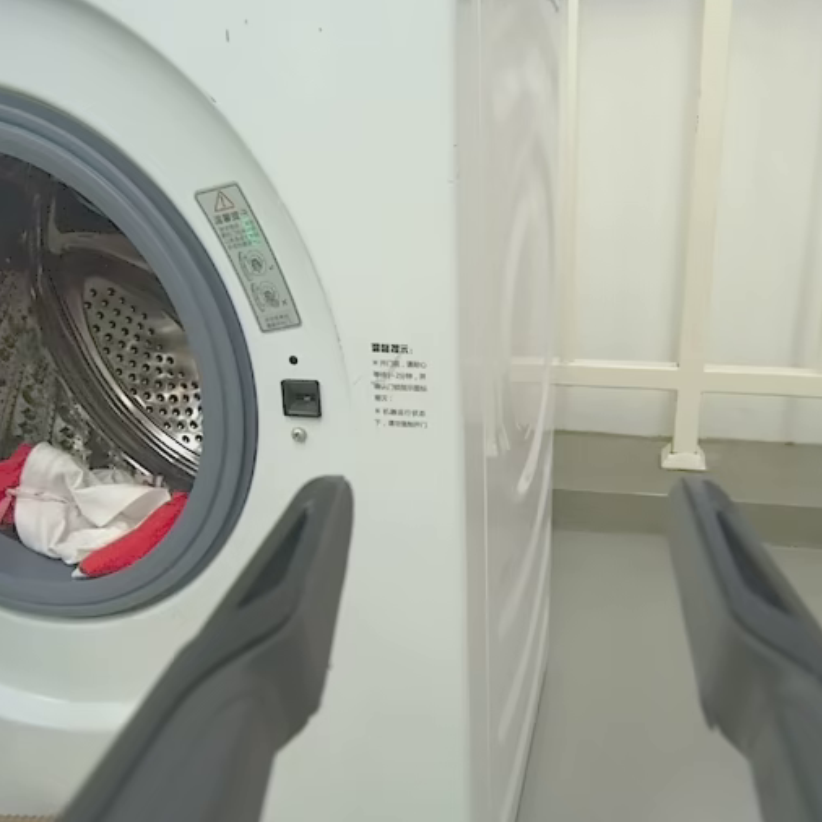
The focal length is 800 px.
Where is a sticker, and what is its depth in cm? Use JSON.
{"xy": [221, 203], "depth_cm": 41.5}
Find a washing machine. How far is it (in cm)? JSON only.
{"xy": [41, 82], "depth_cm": 41.1}
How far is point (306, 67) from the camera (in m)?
0.370
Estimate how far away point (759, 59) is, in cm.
112.7
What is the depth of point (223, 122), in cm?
39.8
